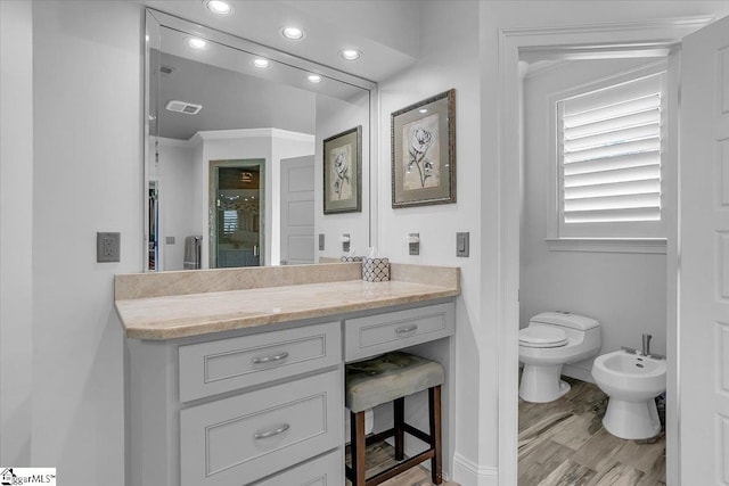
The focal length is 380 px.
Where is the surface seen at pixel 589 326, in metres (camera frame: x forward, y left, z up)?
(2.76, -1.62, -0.60)

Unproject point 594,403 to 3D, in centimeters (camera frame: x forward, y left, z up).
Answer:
(262, -156, -109)

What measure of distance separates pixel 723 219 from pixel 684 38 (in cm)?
74

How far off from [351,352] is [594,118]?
263cm

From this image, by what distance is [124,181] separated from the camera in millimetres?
1510

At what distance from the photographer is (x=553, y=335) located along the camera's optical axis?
107 inches

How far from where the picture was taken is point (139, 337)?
106 centimetres

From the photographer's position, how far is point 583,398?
270 cm

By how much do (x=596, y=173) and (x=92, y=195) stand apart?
3.12m

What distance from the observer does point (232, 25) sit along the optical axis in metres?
1.71

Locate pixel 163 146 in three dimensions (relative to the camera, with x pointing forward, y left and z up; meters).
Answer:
(1.62, 0.85, 0.41)

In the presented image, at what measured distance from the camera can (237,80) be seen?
1.86 m

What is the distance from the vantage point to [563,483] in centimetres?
180

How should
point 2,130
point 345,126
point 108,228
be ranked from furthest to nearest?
1. point 345,126
2. point 108,228
3. point 2,130

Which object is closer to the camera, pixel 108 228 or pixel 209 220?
pixel 108 228

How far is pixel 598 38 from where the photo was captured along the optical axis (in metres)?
1.63

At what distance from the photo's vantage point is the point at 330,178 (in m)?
2.24

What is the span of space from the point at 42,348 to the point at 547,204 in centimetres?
325

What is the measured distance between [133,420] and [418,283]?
1344 mm

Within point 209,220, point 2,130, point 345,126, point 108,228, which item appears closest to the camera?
point 2,130

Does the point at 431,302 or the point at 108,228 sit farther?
the point at 431,302

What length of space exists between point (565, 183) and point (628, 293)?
0.93m

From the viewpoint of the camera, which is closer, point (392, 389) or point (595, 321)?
point (392, 389)
